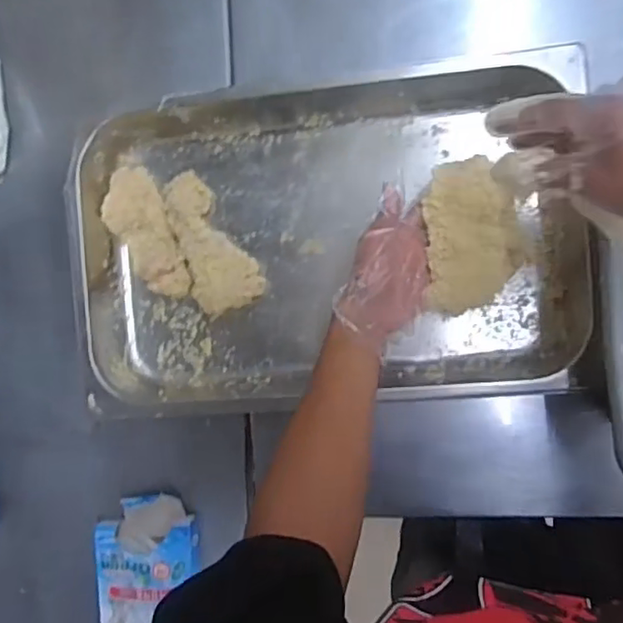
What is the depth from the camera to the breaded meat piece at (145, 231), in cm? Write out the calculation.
Opposite edges: (124, 165), (171, 297)
True span across the view ~ 15.2 cm
Span in pixels = sqrt((171 - 124)**2 + (297 - 165)**2) = 140 px
Focal length ~ 600 px
Depth = focal length * true span / span in pixels = 600 * 15.2 / 140 = 65.1 cm
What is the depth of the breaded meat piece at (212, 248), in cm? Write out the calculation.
Opposite edges: (166, 183), (245, 305)
True span across the view ~ 15.7 cm
Span in pixels = sqrt((245 - 166)**2 + (305 - 183)**2) = 145 px
Depth = focal length * true span / span in pixels = 600 * 15.7 / 145 = 65.0 cm
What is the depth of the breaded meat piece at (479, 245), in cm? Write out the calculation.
Opposite edges: (469, 158), (478, 308)
True span across the view ~ 14.4 cm
Span in pixels = sqrt((478 - 469)**2 + (308 - 158)**2) = 150 px
Depth = focal length * true span / span in pixels = 600 * 14.4 / 150 = 57.6 cm
